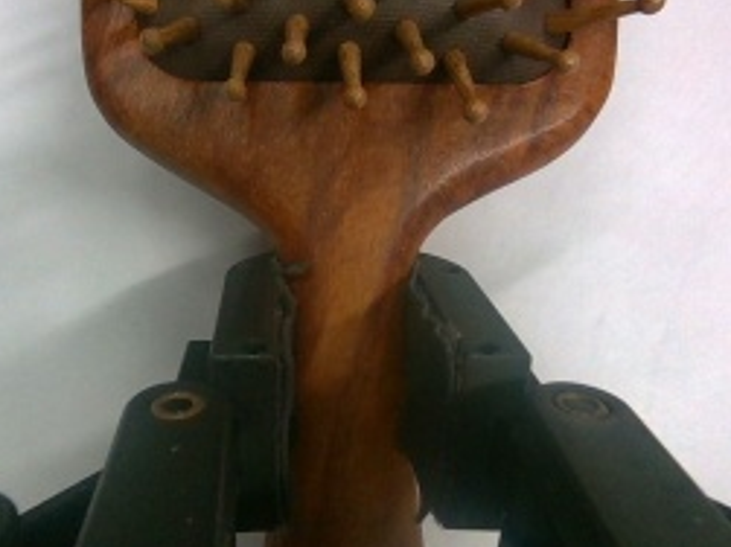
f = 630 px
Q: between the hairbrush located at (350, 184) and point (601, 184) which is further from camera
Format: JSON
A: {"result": "point (601, 184)"}
